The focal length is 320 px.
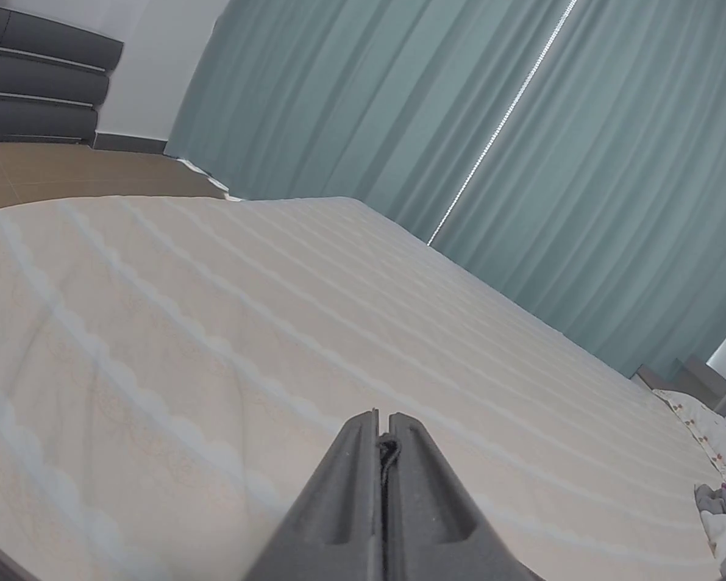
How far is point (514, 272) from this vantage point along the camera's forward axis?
128.9 centimetres

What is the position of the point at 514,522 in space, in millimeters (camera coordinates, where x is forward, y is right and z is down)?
(222, 126, 205)

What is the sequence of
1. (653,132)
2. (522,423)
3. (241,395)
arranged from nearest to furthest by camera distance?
(241,395), (522,423), (653,132)

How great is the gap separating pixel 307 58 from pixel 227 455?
164.6 centimetres

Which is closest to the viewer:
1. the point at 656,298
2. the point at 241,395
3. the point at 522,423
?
the point at 241,395

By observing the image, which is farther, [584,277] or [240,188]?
[240,188]

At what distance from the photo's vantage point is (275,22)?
126.0cm

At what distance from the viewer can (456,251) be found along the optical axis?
1.333 meters

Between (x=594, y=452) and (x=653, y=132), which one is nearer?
(x=594, y=452)

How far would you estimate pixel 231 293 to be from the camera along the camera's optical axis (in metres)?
0.311

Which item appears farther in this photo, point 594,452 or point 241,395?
point 594,452

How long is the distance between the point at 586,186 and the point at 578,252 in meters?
0.289

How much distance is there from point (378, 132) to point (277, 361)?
50.07 inches

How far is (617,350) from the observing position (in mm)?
1259

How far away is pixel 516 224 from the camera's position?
122.7 cm

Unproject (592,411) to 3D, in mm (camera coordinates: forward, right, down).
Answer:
(524, 456, 255)

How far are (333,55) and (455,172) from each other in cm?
80.6

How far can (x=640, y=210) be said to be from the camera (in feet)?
3.431

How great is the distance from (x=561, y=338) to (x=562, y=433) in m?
0.678

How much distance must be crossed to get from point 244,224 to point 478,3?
1415 mm

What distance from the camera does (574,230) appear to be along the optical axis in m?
1.162

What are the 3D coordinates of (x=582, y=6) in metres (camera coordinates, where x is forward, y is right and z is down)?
(0.841, 0.943, -1.221)

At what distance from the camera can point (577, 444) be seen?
38.6 centimetres
